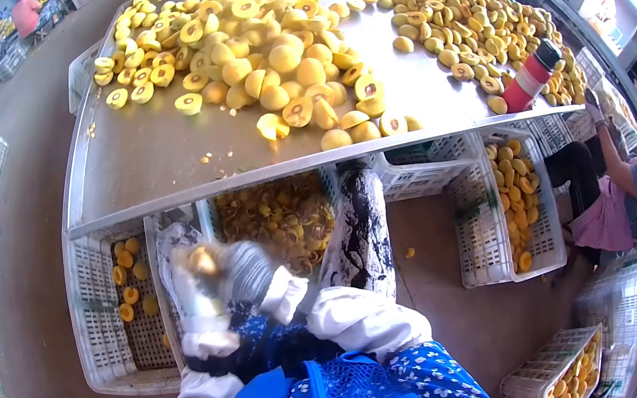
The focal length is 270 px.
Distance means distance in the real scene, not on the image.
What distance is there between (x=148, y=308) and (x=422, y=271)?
37.21 inches

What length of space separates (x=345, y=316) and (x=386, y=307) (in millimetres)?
61

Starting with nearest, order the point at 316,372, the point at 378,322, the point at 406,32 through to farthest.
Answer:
the point at 316,372
the point at 378,322
the point at 406,32

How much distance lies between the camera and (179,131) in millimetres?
520

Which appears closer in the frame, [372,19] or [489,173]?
[489,173]

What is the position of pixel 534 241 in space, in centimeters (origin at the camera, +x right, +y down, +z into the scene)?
(84.8, 16.0, 77.1)

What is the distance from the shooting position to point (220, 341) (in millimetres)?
290

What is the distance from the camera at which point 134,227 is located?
764 millimetres

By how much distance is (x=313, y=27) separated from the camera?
20.68 inches

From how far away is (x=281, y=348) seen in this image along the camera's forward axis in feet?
1.144

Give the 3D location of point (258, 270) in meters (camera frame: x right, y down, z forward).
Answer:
(-0.077, 0.094, 0.334)

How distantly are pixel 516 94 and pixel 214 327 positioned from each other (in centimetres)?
96.7

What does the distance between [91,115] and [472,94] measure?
3.586 ft

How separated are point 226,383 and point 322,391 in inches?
6.58

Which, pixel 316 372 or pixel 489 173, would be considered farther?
pixel 489 173

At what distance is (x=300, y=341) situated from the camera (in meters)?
0.362

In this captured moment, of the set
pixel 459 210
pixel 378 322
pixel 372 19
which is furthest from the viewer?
pixel 459 210

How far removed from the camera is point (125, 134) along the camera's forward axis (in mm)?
512

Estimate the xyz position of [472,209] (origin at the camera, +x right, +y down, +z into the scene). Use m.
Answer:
(0.526, 0.034, 0.793)

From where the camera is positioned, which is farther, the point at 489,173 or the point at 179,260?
the point at 489,173

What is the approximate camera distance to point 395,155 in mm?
1014

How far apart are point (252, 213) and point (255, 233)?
0.188ft

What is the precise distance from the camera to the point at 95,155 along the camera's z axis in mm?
485
